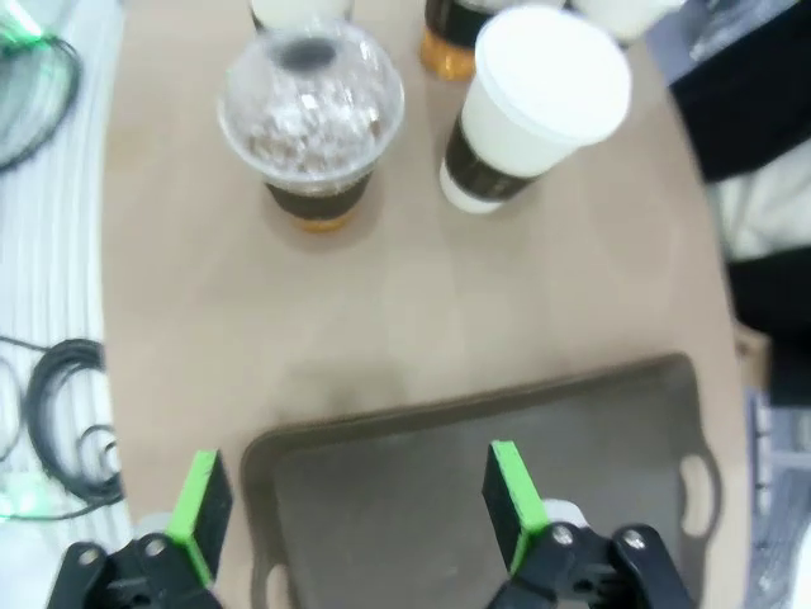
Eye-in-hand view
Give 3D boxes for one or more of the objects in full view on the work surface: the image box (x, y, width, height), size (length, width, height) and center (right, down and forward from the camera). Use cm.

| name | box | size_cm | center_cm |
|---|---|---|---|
| clear plastic cup | [218, 20, 186, 212] | [8.4, 7.5, 17.1] | [-5.3, -8.2, 26.3] |
| white paper cup | [440, 5, 191, 208] | [8.4, 8.1, 17.0] | [6.8, -11.6, 28.9] |

